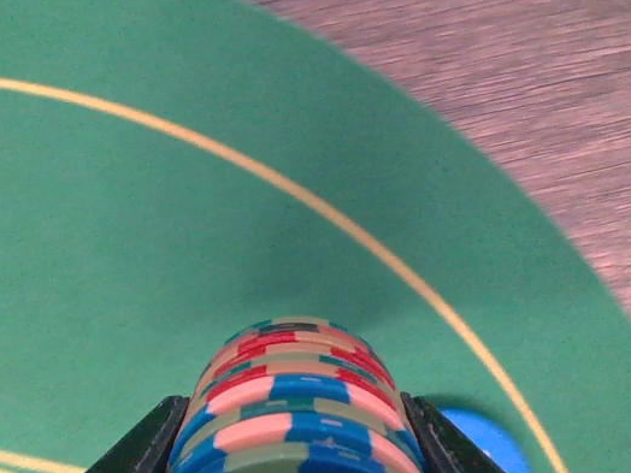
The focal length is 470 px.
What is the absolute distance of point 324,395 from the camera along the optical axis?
0.072 m

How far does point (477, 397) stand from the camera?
0.127 meters

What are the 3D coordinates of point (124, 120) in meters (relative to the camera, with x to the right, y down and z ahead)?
(-0.050, -0.030, 0.120)

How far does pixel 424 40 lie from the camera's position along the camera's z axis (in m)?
0.124

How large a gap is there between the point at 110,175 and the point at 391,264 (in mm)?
77

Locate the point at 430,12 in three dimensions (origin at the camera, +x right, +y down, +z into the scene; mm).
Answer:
(29, -57, 124)

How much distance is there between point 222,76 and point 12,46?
0.180ft

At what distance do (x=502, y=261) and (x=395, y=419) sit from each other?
6.6 cm

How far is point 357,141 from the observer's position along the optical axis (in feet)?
0.404

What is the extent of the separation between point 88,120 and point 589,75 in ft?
0.427

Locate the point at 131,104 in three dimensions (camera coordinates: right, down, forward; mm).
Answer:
(-48, -34, 120)

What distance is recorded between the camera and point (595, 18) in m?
0.126

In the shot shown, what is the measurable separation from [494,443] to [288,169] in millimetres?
90

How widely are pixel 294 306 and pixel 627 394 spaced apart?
0.306ft

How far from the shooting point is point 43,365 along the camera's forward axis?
0.121 meters

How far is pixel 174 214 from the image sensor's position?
12.2cm

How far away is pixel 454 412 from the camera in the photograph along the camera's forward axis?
12.5cm

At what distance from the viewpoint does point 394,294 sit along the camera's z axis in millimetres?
125
